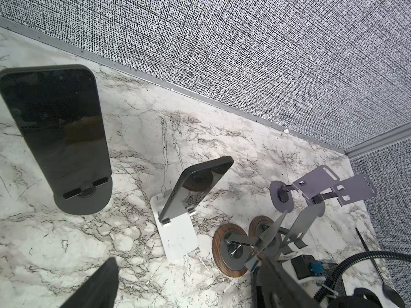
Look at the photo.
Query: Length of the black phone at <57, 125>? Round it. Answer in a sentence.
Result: Tip to tip, the black phone at <57, 125> measures about 15 cm.
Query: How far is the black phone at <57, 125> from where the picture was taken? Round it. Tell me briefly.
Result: The depth at the black phone at <57, 125> is 18 cm.
